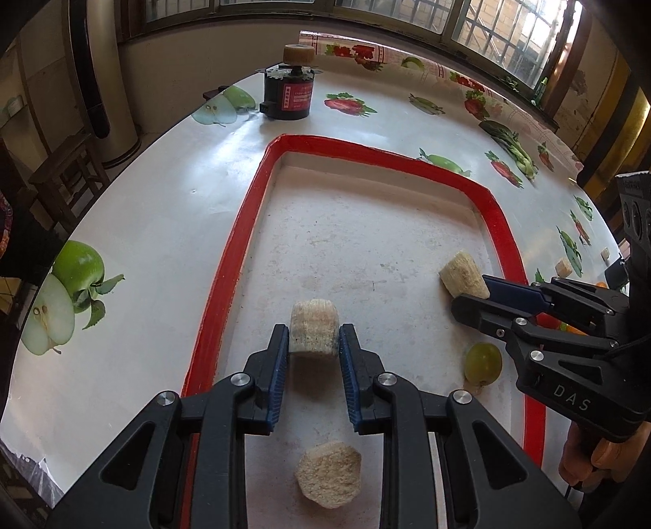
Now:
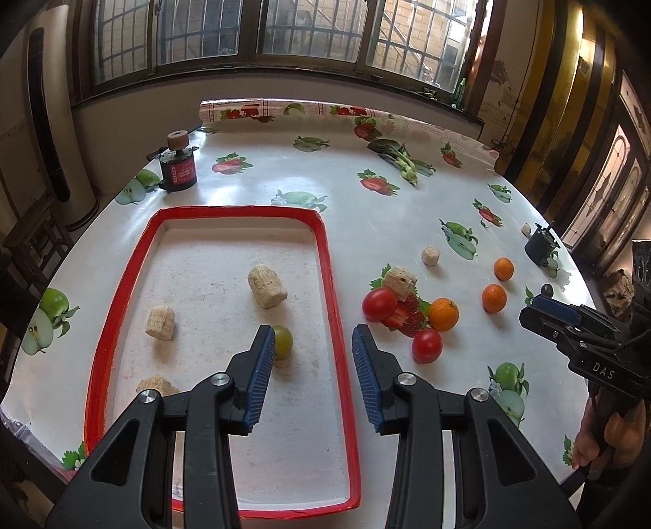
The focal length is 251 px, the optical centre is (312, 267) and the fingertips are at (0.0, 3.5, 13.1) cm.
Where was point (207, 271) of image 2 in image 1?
[368, 242]
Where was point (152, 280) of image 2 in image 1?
[273, 244]
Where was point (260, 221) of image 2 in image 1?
[423, 183]
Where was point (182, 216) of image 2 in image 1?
[316, 151]
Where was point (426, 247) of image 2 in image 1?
[562, 258]
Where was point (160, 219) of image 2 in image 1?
[280, 148]
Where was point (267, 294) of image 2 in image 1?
[480, 296]
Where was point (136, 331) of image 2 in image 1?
[249, 337]
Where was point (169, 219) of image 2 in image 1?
[292, 151]
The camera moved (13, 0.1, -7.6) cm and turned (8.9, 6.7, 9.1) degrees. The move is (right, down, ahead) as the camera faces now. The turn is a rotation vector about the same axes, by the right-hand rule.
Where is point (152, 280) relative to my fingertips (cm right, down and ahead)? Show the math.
Match in image 1: (273, 244)
Lens distortion: too large to triangulate
Depth by eye ≈ 23.3 cm
Right of the camera ≈ -17.4 cm
Down from the camera ≈ 1.5 cm
From the fingertips = (right, down, depth) - fingertips = (-17.4, 1.5, 23.3) - (0.0, 3.5, 13.1) = (-17.4, -2.0, 10.2) cm
Between the fingers? no
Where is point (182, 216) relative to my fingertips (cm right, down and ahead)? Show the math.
Match in image 1: (316, 151)
Lens distortion: too large to triangulate
Depth by eye ≈ 27.9 cm
Right of the camera ≈ -16.2 cm
Down from the camera ≈ -6.3 cm
From the fingertips = (right, down, depth) - fingertips = (-16.2, -6.3, 27.9) - (0.0, 3.5, 13.1) = (-16.2, -9.8, 14.8) cm
Between the fingers? no
